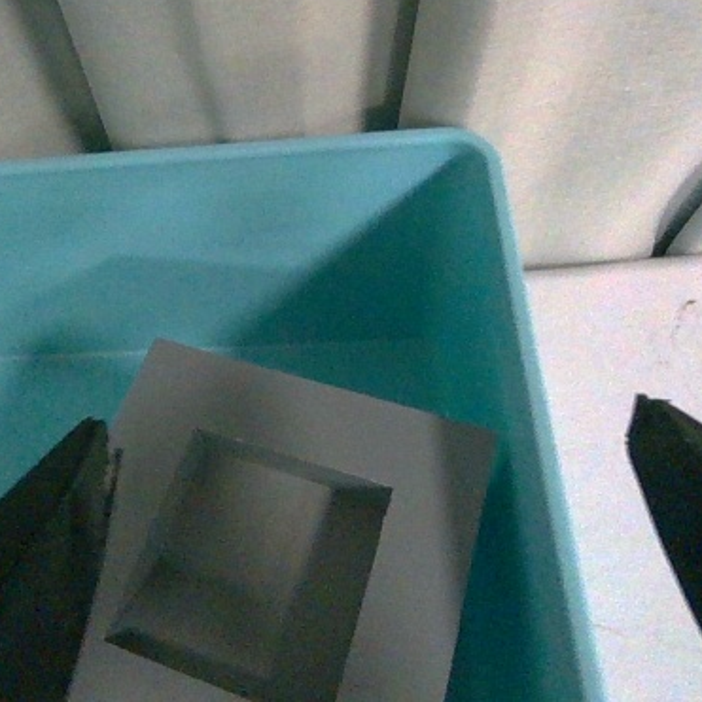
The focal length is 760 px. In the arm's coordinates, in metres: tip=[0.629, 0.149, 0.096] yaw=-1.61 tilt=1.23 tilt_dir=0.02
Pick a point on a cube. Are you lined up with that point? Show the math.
Cube: at (277, 553)
Going straight down, the gripper lands at: (362, 593)
Error right in the image: about -0.018 m
Error up in the image: about 0.010 m
Image right, in the arm's axes = (cos(yaw), sin(yaw)) = (cos(-1.61), sin(-1.61)) = (-0.039, -0.999)
Image up, in the arm's axes = (-sin(yaw), cos(yaw)) = (0.999, -0.039)
Move = error right * image right + error up * image up = -0.018 * (-0.039, -0.999) + 0.010 * (0.999, -0.039) = (0.011, 0.018) m
Target = tip + move = (0.629, 0.149) + (0.011, 0.018) = (0.640, 0.167) m
Distance to move = sqrt(0.011^2 + 0.018^2) = 0.021 m
Lined up (within 0.02 m)? 0.021 >= 0.02, so no
